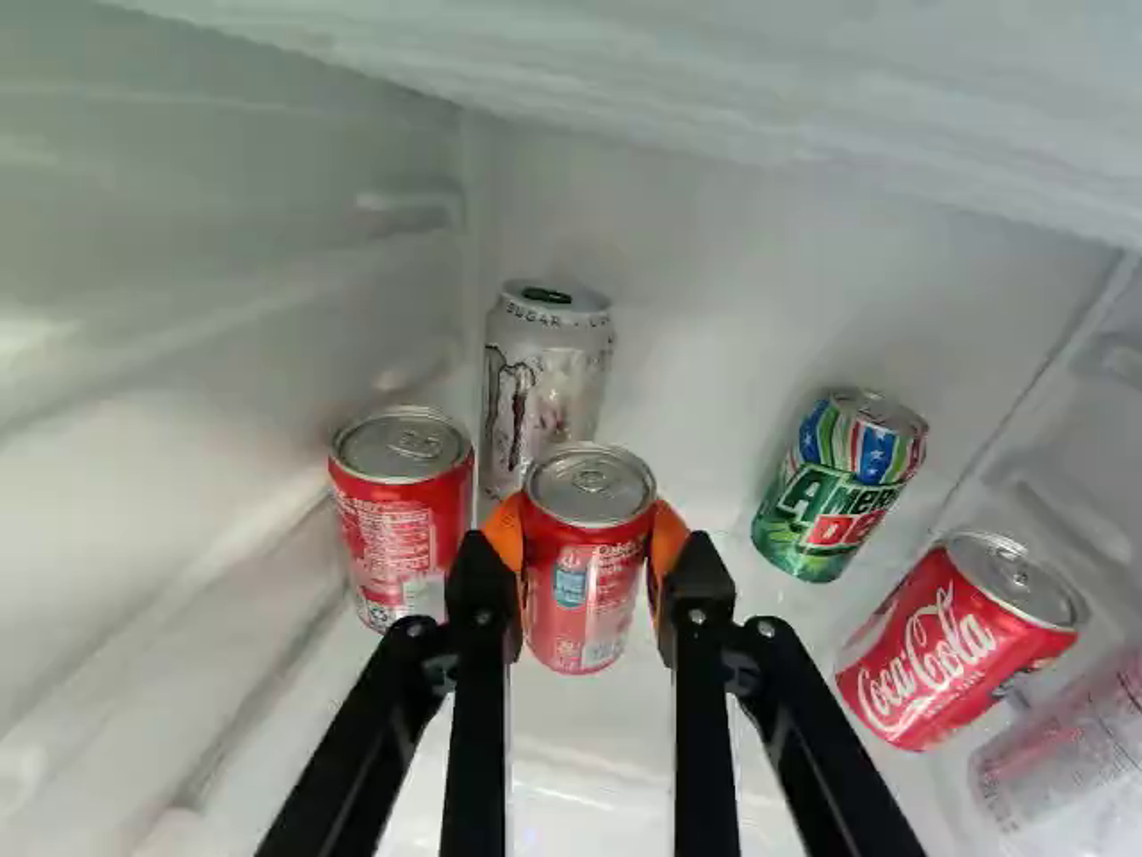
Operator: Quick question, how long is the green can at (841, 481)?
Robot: Around 4.9 inches long.
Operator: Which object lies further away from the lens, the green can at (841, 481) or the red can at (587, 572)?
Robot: I'd go with the green can.
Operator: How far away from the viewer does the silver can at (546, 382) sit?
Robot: Depth: 7.8 inches.
